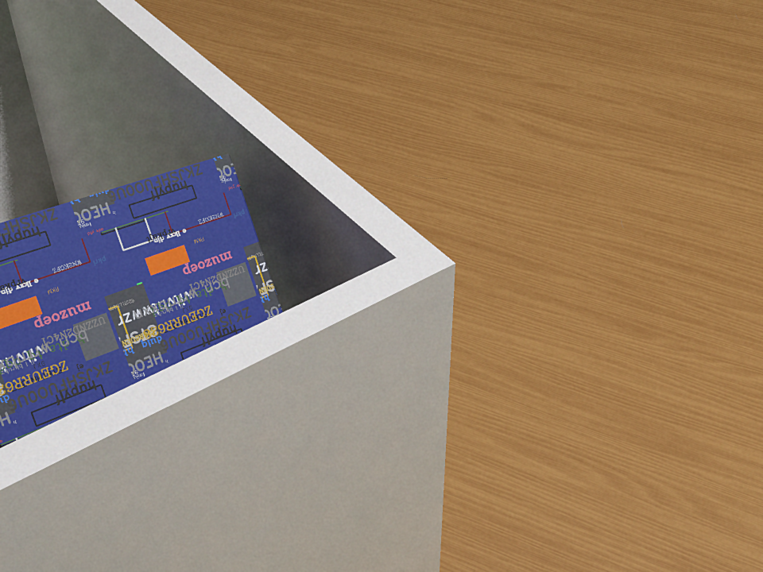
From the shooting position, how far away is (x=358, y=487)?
0.39 m

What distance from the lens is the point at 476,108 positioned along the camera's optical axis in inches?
32.75

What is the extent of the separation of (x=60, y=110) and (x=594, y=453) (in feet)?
1.17

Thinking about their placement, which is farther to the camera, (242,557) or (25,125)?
(25,125)

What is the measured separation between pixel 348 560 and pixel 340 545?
1.3 centimetres

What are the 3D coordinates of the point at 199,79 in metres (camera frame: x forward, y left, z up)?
(0.441, 0.075, 0.085)

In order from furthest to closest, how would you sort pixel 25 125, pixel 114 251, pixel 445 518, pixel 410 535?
pixel 25 125, pixel 445 518, pixel 410 535, pixel 114 251

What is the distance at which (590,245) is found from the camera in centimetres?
70.7

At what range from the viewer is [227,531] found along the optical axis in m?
0.36

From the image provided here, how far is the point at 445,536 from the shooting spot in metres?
0.54

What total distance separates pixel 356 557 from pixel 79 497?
144 millimetres

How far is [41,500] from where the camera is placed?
296 millimetres

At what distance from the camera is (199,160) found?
0.47 meters

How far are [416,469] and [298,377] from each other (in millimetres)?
94

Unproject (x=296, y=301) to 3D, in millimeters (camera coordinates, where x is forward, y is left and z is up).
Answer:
(442, 35, -6)

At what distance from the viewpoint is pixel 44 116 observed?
65.4 cm

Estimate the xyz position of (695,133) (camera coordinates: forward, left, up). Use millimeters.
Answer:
(804, -234, 114)

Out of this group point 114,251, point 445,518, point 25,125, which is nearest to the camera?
point 114,251

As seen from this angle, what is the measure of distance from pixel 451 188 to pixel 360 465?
15.62 inches

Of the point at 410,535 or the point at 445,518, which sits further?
the point at 445,518

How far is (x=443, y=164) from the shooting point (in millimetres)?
777

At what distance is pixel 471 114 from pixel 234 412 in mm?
540
